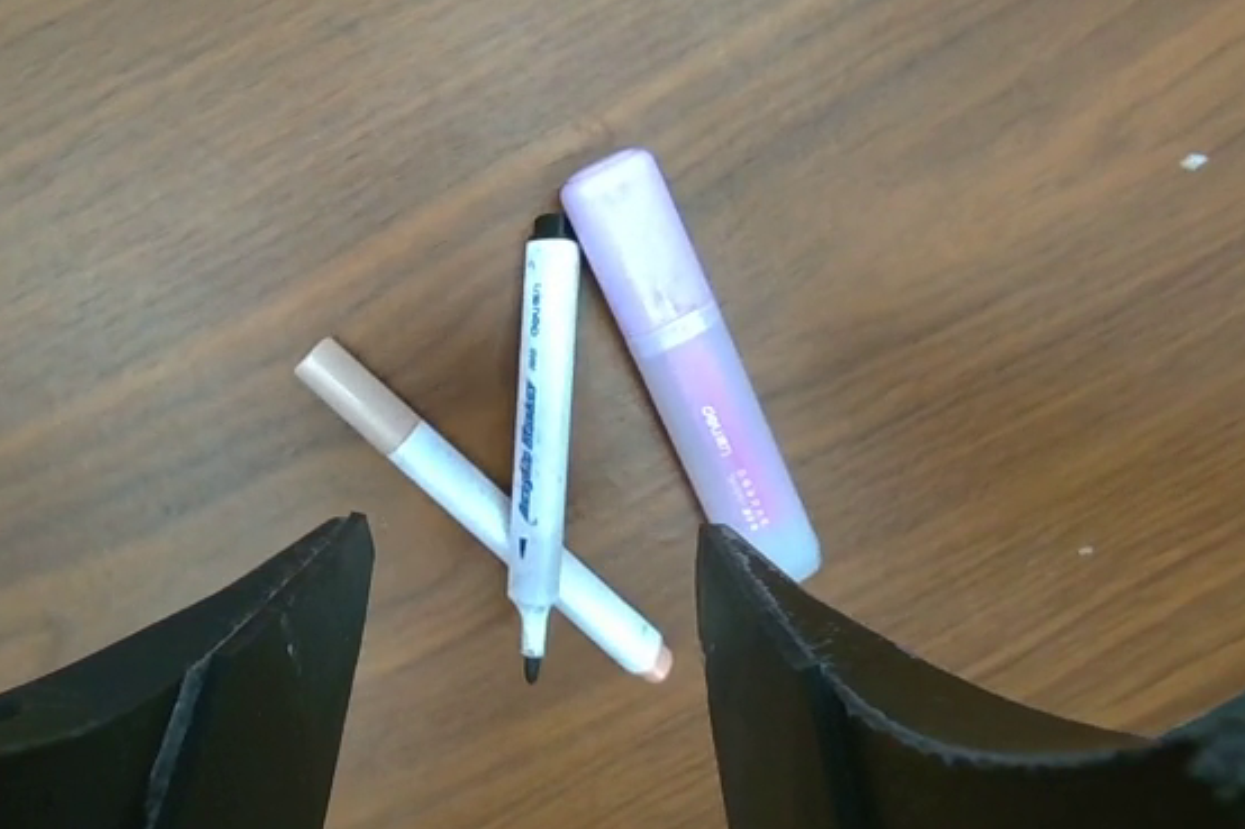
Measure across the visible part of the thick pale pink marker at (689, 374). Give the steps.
Physical size ≈ 2.3 cm
Edge pixels: (650, 391), (737, 354)
Apparent size = √((737 - 650)² + (391 - 354)²) = 95 px
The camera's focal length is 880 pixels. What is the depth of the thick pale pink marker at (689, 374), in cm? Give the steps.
Distance from the camera = focal length × physical size / apparent size = 880 × 2.3 / 95 = 21.3 cm
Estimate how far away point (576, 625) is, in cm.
22.8
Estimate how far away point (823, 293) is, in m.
0.226
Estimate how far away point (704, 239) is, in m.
0.219
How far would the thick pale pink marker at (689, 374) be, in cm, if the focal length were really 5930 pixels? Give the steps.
Distance from the camera = focal length × physical size / apparent size = 5930 × 2.3 / 95 = 143.6 cm
